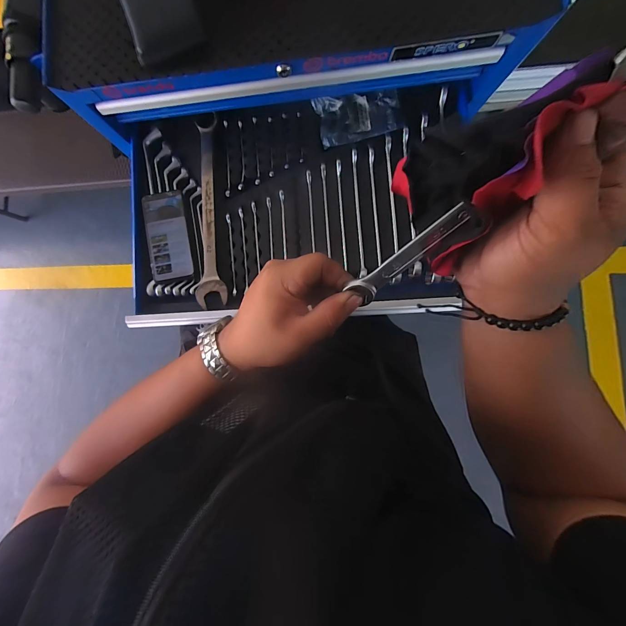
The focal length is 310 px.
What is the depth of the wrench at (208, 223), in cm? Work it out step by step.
Edge pixels: (207, 118), (206, 309)
True span across the line of sight: about 34.4 cm
Apparent span = sqrt((207 - 206)^2 + (309 - 118)^2) = 191 px
Distance = focal length * true span / apparent span = 310 * 34.4 / 191 = 55.8 cm
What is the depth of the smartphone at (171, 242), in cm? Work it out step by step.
Edge pixels: (160, 193), (174, 280)
True span across the line of sight: about 16.1 cm
Apparent span = sqrt((174 - 160)^2 + (280 - 193)^2) = 88 px
Distance = focal length * true span / apparent span = 310 * 16.1 / 88 = 56.7 cm
